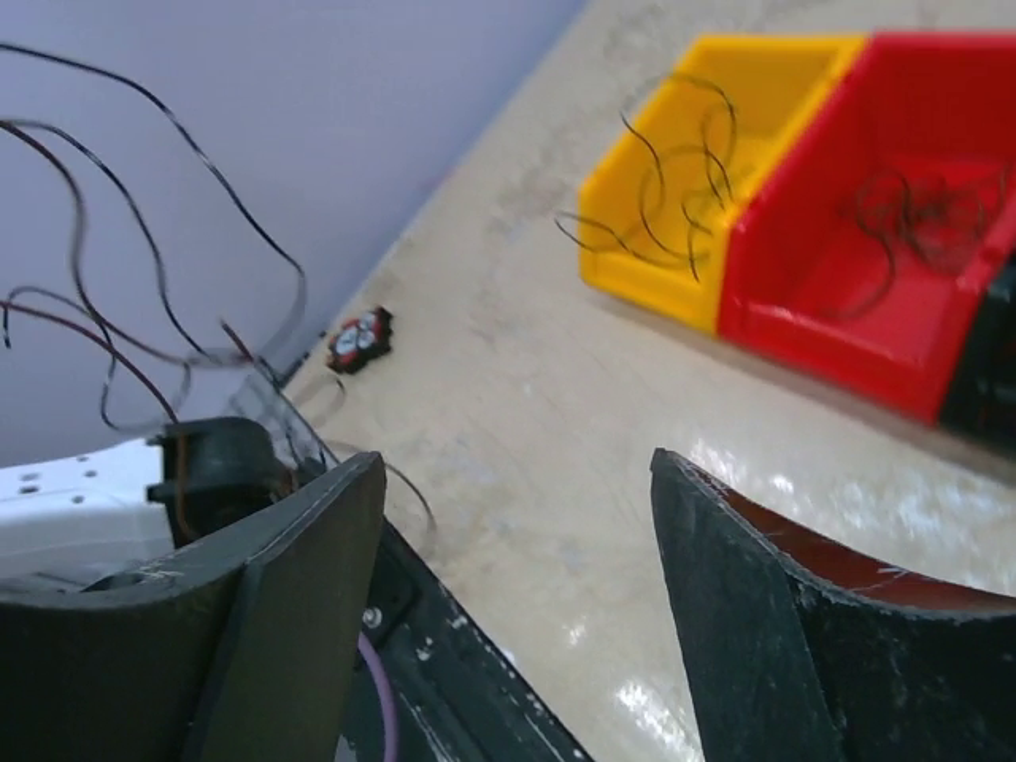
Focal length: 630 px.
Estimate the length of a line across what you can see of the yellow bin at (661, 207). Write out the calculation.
Physical size ≈ 18.4 cm
Edge pixels: (628, 299), (763, 37)
Size in the image = √((763 − 628)² + (299 − 37)²) = 295 px
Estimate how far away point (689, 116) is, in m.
0.441
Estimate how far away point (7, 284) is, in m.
0.531
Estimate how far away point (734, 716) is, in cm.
9.2
